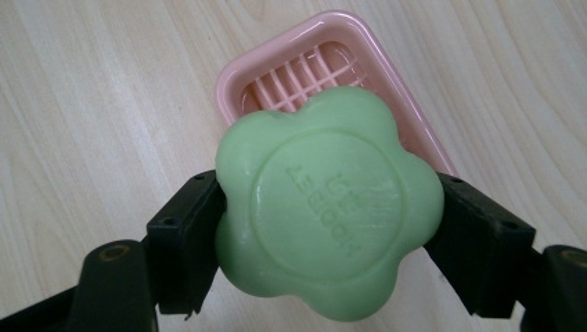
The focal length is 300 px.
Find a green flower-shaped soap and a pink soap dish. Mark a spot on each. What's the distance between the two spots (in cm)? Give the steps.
Green flower-shaped soap: pixel (335, 197), depth ≈ 7.2 cm
Pink soap dish: pixel (327, 54), depth ≈ 15.3 cm
Gap across the image ≈ 6.5 cm
Depth gap = 15.3 − 7.2 = 8.1 cm
Straight-line distance = √(gap across the image² + depth gap²) = √(6.5² + 8.1²) = 10.4 cm
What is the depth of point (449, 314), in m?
0.173
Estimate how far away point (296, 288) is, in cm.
7.4
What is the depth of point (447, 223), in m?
0.083
